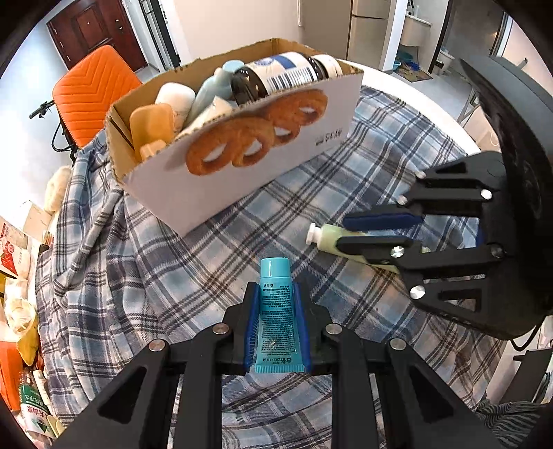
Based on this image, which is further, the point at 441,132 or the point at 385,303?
the point at 441,132

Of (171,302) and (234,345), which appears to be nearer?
(234,345)

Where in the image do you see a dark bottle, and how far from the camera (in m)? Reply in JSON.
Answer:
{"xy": [277, 74], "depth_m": 0.117}

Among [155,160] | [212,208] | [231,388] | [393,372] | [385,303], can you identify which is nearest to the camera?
[393,372]

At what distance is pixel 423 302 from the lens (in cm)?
8.5

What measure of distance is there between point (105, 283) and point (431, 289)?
0.28m

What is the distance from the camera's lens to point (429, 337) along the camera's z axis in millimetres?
134

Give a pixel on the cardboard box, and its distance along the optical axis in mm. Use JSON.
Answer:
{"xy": [311, 142], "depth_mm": 183}

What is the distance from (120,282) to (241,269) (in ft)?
0.40

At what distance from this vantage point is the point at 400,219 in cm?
12.4

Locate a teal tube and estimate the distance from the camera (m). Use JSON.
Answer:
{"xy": [278, 311], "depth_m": 0.109}

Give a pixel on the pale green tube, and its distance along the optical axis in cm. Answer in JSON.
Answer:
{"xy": [328, 237], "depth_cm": 15.8}

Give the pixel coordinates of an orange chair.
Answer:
(93, 90)

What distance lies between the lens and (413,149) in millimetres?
213

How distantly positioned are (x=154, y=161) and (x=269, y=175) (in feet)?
0.35

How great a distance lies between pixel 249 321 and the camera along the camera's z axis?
85 millimetres

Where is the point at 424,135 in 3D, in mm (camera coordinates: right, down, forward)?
(211, -140, 225)

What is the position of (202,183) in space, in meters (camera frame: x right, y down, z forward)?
(-0.054, -0.037, 0.146)

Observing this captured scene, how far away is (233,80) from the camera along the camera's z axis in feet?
0.42

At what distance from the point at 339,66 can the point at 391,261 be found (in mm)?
162

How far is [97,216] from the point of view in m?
0.18

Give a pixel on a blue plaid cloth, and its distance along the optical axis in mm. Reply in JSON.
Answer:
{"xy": [207, 263], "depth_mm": 174}

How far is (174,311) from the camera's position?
0.15 m
